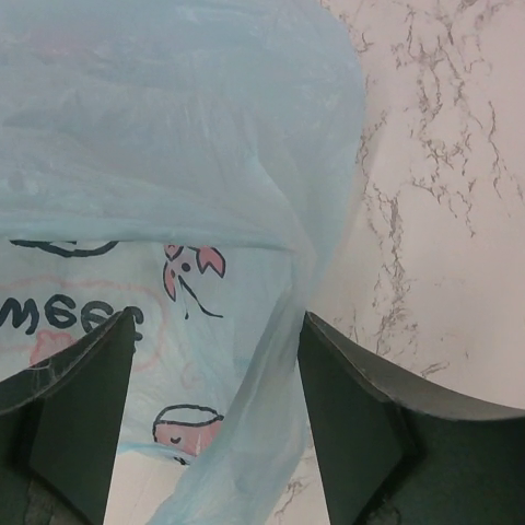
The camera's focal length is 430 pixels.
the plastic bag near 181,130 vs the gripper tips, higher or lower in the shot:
higher
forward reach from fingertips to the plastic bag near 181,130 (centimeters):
18.0
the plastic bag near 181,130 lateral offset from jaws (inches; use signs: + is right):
-0.9
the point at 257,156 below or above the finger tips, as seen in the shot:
above
